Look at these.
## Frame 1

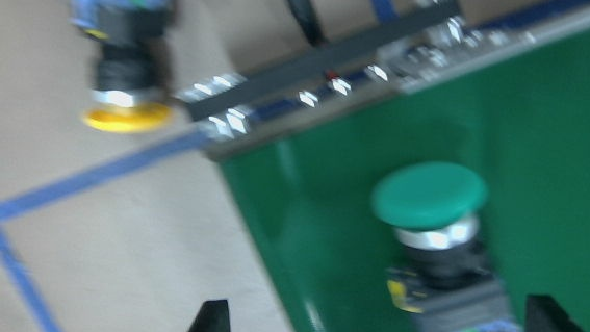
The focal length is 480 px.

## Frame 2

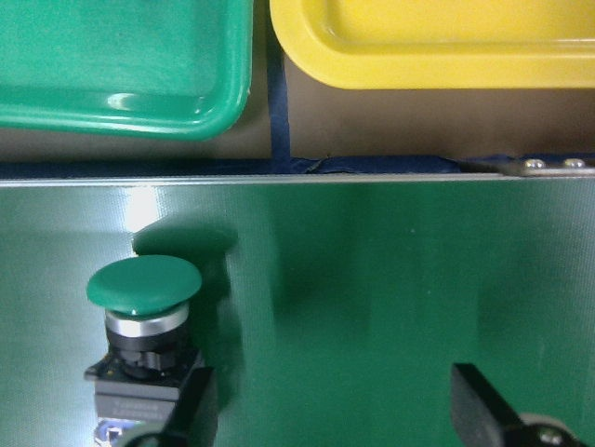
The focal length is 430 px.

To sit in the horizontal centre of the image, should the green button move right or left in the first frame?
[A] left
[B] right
A
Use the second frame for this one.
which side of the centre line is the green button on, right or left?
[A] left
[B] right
A
